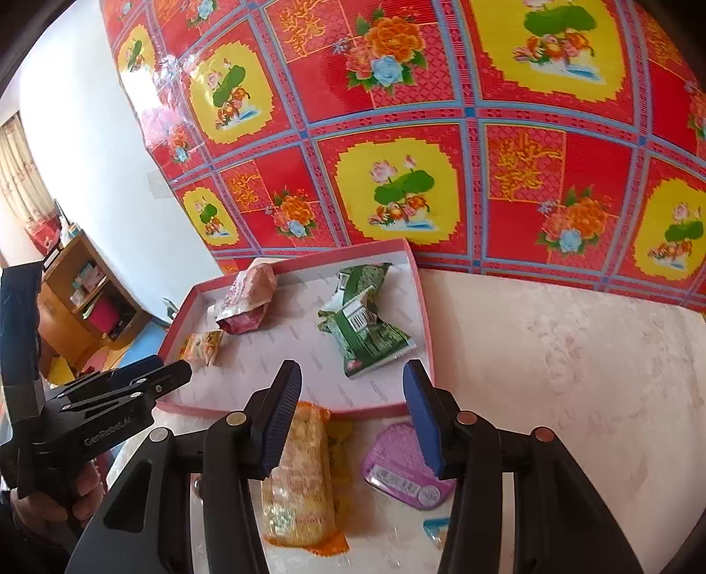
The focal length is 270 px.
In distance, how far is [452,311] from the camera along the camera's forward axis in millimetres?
230

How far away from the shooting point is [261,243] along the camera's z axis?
1.188ft

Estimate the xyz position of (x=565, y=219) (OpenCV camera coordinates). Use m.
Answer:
(0.178, -0.065, 0.171)

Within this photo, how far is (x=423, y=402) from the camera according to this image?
85 millimetres

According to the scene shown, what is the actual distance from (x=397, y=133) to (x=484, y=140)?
69 mm

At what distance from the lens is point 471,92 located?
0.138 meters

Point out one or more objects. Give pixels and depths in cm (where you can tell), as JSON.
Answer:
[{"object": "small blue-wrapped candy", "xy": [435, 532]}, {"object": "pink-rimmed shallow box", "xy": [422, 318]}, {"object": "orange snack bar", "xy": [300, 477], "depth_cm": 12.4}, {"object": "small purple cup", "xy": [406, 464], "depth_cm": 13.7}, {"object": "striped candy pack", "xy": [201, 347], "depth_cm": 24.4}, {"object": "wooden shelf", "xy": [61, 307]}]

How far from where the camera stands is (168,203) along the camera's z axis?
388 mm

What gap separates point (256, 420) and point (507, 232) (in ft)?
0.771

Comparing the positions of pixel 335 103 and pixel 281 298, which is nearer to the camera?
pixel 335 103

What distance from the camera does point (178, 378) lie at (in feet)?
0.536

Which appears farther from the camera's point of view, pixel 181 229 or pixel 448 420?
pixel 181 229

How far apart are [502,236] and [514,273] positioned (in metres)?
0.047

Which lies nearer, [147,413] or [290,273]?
[147,413]

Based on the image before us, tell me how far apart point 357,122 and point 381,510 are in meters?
0.284

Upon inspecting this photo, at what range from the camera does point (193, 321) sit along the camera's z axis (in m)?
0.305

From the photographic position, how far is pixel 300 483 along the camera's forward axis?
12.2cm

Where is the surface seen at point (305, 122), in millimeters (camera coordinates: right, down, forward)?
(-44, -156, 206)
